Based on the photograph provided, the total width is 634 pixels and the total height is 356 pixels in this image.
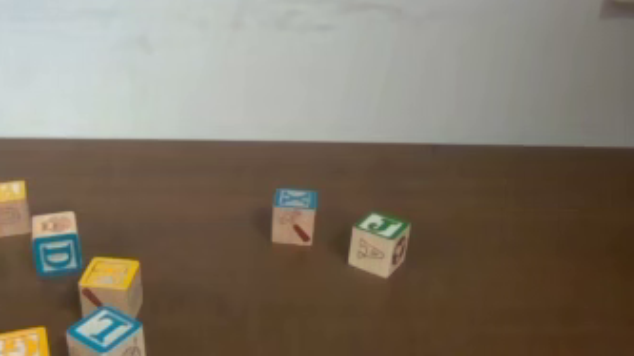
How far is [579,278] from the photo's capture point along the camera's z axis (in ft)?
1.513

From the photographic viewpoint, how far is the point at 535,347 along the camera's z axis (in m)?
0.389

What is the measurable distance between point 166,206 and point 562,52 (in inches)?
15.98

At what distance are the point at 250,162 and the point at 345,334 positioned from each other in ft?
0.825

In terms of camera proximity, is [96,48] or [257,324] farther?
[96,48]

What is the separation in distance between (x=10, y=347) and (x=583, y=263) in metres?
0.394

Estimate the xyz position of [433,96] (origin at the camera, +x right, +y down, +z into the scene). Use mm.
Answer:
(111, -80, 646)

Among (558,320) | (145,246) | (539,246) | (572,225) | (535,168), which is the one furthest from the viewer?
(535,168)

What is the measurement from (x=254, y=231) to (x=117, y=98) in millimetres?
230

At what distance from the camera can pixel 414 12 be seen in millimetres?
605

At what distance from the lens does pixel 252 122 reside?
2.078 feet

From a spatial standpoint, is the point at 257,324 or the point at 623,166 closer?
the point at 257,324

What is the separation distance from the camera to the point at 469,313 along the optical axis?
413 millimetres

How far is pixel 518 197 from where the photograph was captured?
1.877 ft

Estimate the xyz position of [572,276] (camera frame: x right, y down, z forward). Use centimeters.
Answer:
(17.5, 7.0, 46.3)

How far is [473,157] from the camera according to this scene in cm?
64.4

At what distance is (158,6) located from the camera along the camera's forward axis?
0.569 metres

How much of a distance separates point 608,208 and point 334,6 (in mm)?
294

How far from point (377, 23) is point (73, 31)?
288 millimetres

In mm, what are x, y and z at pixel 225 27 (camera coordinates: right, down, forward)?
(-88, -142, 587)

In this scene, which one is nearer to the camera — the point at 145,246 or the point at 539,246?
the point at 145,246

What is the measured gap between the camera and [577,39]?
63.6 centimetres

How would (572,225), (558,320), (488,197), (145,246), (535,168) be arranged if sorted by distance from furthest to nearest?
(535,168) → (488,197) → (572,225) → (145,246) → (558,320)
